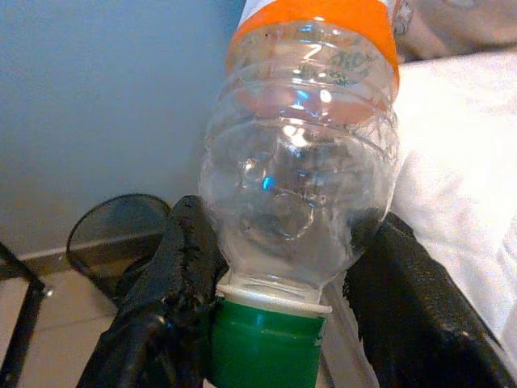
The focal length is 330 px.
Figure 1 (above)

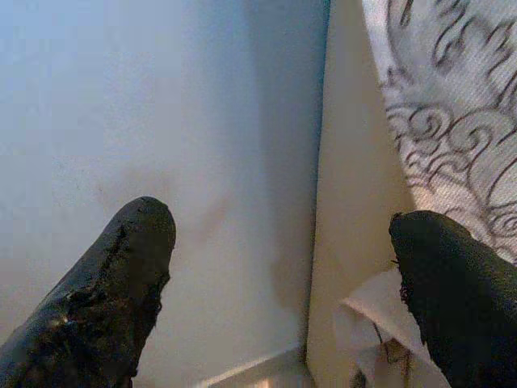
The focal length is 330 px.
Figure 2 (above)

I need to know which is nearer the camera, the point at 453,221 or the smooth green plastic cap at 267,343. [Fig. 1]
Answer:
smooth green plastic cap at 267,343
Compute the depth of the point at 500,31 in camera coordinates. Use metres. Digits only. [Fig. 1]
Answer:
0.488
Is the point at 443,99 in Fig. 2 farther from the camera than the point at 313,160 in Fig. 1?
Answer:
Yes.
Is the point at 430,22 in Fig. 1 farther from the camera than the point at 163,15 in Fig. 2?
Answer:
Yes.
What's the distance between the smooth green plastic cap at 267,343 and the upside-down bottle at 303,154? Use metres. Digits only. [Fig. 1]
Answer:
0.040
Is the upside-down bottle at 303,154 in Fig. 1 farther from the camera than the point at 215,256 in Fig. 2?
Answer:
No.
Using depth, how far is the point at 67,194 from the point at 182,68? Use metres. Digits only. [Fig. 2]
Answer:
0.156
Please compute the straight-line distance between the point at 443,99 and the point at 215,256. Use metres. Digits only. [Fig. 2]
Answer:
0.332
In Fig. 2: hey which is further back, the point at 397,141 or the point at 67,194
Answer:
point at 67,194
